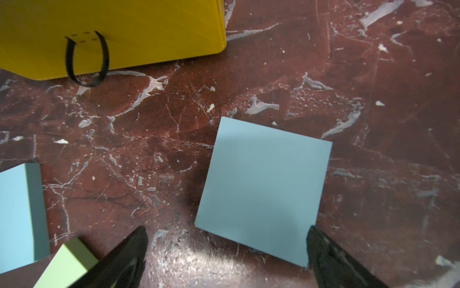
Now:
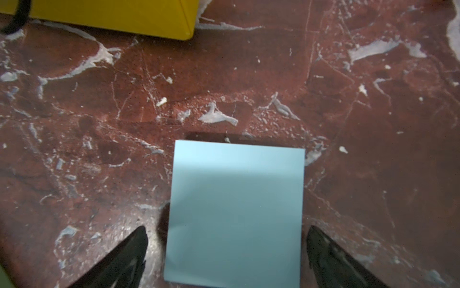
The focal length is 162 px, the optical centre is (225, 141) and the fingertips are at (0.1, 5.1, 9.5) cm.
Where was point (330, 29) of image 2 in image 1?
[338, 7]
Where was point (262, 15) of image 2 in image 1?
[277, 14]
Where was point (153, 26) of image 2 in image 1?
[190, 49]
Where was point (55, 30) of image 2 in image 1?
[112, 77]
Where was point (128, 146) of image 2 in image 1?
[192, 151]
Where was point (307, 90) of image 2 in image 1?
[333, 62]
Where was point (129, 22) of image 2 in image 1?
[171, 52]
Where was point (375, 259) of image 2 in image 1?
[439, 191]
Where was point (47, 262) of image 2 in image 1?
[149, 264]
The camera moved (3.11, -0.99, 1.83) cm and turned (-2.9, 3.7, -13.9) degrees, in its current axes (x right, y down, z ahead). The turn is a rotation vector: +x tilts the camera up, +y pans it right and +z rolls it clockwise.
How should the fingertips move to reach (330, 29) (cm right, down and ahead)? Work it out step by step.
In image 1: (338, 7)
Lens distortion: small, but non-square pixels can throw off triangulation
Estimated depth ≈ 11.2 cm
Right of the camera ≈ 7.3 cm
Down from the camera ≈ -7.3 cm
From the fingertips = (right, down, depth) - fingertips = (7.3, -7.3, 11.2) - (0.1, 5.1, 9.5) = (7.2, -12.4, 1.7) cm
Between the fingers? no
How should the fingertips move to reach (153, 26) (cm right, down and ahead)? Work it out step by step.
In image 1: (190, 49)
Lens distortion: small
With the camera's turn undone = (190, 49) rotated by (2.9, -3.7, 13.9) degrees = (203, 29)
Shift in x = 203 - 153 = 50 px
Pixels from centre = 203 - 225 = -22 px
Depth = (focal length * move right - pixels from centre * move ahead) / shift = (162 * 3.11 - (-22) * 1.83) / 50 = (503.82 - (-40.26)) / 50 = 544.08 / 50 = 10.9 cm
Right of the camera ≈ -4.9 cm
Down from the camera ≈ -7.3 cm
From the fingertips = (right, down, depth) - fingertips = (-4.9, -7.3, 10.9) - (0.1, 5.1, 9.5) = (-5.0, -12.4, 1.4) cm
Between the fingers? no
